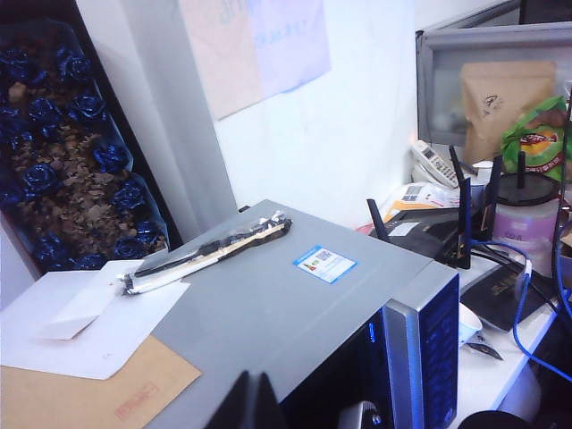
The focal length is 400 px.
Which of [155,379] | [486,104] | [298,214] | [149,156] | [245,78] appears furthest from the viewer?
[486,104]

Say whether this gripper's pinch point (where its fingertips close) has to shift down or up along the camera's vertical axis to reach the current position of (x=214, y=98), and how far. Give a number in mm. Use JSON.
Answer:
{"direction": "up", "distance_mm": 223}

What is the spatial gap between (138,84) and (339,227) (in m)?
0.482

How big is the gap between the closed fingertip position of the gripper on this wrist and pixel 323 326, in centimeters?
29.2

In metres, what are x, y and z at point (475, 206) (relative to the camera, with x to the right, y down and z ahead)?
(0.376, -0.019, 0.844)

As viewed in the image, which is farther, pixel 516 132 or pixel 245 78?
pixel 516 132

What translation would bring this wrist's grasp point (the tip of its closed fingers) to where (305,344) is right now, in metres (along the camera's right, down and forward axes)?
(0.020, 0.077, 0.267)

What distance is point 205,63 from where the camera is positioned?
2.034 ft

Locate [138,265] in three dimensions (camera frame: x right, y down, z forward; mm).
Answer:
(-195, 63, 511)

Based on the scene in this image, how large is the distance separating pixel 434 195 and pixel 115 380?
2.765 ft

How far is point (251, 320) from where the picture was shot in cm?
40.0

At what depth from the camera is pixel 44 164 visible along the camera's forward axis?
0.594m

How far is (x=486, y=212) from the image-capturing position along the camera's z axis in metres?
0.799

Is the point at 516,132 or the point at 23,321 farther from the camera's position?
the point at 516,132

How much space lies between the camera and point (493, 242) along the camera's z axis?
0.770 metres

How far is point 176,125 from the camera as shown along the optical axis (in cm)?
75.4

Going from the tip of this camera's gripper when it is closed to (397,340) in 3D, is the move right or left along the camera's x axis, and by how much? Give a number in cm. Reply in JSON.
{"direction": "right", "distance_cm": 11.2}

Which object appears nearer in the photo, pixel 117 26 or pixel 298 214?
pixel 298 214

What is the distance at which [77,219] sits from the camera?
617 mm

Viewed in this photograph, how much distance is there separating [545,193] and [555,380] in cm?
36.3

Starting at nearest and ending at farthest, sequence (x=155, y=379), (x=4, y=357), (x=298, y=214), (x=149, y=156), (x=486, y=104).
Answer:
(x=155, y=379)
(x=4, y=357)
(x=298, y=214)
(x=149, y=156)
(x=486, y=104)

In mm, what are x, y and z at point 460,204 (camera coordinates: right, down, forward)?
(281, -19, 683)

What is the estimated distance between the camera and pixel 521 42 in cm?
95.5

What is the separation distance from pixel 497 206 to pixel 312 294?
578 mm

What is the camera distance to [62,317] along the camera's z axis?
0.449 m

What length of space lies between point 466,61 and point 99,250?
3.256ft

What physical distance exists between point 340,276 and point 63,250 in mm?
419
